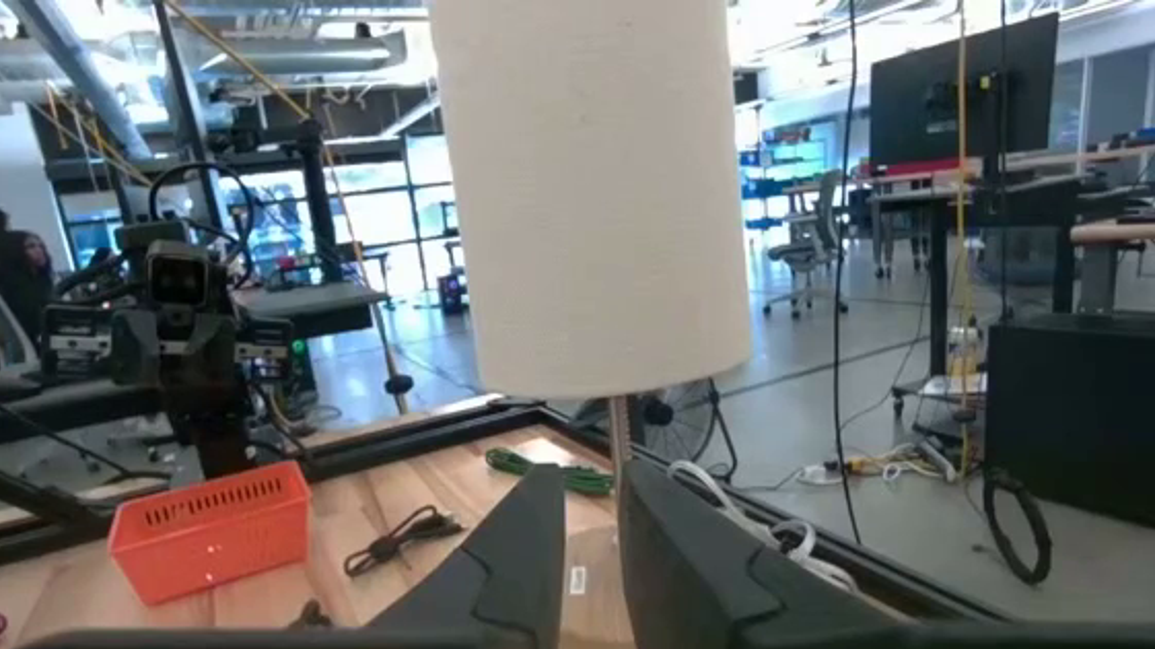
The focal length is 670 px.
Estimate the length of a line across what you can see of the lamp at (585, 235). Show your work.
Physical size ≈ 14.1 cm
Edge pixels: (466, 245), (739, 224)
Apparent size = sqrt((739 - 466)^2 + (245 - 224)^2) = 274 px
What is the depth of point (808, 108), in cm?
476.8
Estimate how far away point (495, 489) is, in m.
0.667
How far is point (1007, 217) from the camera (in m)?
2.503
